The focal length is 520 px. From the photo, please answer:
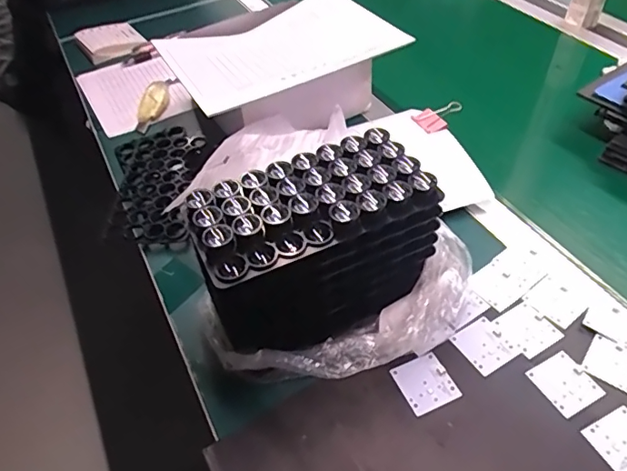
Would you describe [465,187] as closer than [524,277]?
No

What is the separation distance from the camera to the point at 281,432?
1.416 feet

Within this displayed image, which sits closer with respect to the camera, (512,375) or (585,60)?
(512,375)

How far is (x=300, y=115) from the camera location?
2.163ft

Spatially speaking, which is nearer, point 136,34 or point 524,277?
point 524,277

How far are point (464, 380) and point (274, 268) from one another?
19.9 cm

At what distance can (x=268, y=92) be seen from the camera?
607 mm

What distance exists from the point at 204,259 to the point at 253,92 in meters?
0.289

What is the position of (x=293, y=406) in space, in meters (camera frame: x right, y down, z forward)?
(-0.017, 0.148, 0.448)

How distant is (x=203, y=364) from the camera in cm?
47.7

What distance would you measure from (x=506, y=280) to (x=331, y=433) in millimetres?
228

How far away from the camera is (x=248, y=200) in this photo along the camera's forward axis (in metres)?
0.412

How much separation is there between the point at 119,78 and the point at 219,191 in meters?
0.456

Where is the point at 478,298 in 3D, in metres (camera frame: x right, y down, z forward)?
(0.159, 0.061, 0.501)

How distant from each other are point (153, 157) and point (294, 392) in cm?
37.1

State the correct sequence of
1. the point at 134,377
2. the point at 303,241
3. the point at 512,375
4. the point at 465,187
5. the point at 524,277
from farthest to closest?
the point at 134,377 > the point at 465,187 > the point at 524,277 > the point at 512,375 > the point at 303,241

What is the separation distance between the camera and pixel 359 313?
47.0 cm

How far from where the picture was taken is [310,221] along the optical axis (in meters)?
0.402

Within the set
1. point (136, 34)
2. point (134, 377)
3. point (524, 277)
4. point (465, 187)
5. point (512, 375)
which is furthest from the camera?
point (134, 377)

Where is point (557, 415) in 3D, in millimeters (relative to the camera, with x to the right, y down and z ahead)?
(198, 146, 423)

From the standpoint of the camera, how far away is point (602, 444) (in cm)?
40.5

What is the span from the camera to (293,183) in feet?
1.372

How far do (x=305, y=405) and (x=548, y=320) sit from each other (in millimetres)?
236
